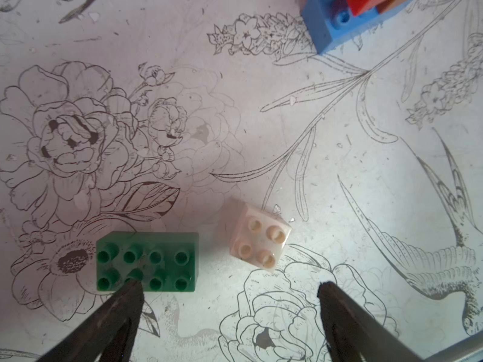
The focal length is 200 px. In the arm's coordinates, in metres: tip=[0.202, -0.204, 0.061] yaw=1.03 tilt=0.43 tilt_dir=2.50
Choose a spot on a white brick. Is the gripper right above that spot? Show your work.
White brick: pixel (259, 238)
Spot straight below the gripper: (230, 257)
Offset right in the image ≈ 0.018 m
Offset up in the image ≈ 0.012 m
Image right, in the arm's axes = (cos(yaw), sin(yaw)) = (cos(1.03), sin(1.03)) = (0.515, 0.857)
Image up, in the arm's axes = (-sin(yaw), cos(yaw)) = (-0.857, 0.515)
Move = offset right · image right + offset up · image up = 0.018 · (0.515, 0.857) + 0.012 · (-0.857, 0.515) = (-0.001, 0.022) m
New position = tip + move = (0.202, -0.204) + (-0.001, 0.022) = (0.201, -0.182) m
Length of the move = √((-0.001)² + 0.022²) = 0.022 m
Lined up (within 0.02 m)? 0.022 ≥ 0.02, so no
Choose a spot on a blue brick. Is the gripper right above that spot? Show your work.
Blue brick: pixel (328, 28)
Spot straight below the gripper: (230, 257)
Offset right in the image ≈ 0.063 m
Offset up in the image ≈ 0.137 m
Image right, in the arm's axes = (cos(yaw), sin(yaw)) = (cos(1.03), sin(1.03)) = (0.515, 0.857)
Image up, in the arm's axes = (-sin(yaw), cos(yaw)) = (-0.857, 0.515)
Move = offset right · image right + offset up · image up = 0.063 · (0.515, 0.857) + 0.137 · (-0.857, 0.515) = (-0.085, 0.125) m
New position = tip + move = (0.202, -0.204) + (-0.085, 0.125) = (0.117, -0.079) m
Length of the move = √((-0.085)² + 0.125²) = 0.151 m
Lined up (within 0.02 m)? 0.151 ≥ 0.02, so no
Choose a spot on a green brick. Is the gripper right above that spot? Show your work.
Green brick: pixel (146, 261)
Spot straight below the gripper: (230, 257)
Offset right in the image ≈ -0.054 m
Offset up in the image ≈ -0.001 m
Image right, in the arm's axes = (cos(yaw), sin(yaw)) = (cos(1.03), sin(1.03)) = (0.515, 0.857)
Image up, in the arm's axes = (-sin(yaw), cos(yaw)) = (-0.857, 0.515)
Move = offset right · image right + offset up · image up = -0.054 · (0.515, 0.857) + (-0.001) · (-0.857, 0.515) = (-0.027, -0.047) m
New position = tip + move = (0.202, -0.204) + (-0.027, -0.047) = (0.175, -0.251) m
Length of the move = √((-0.027)² + (-0.047)²) = 0.054 m
Lined up (within 0.02 m)? 0.054 ≥ 0.02, so no
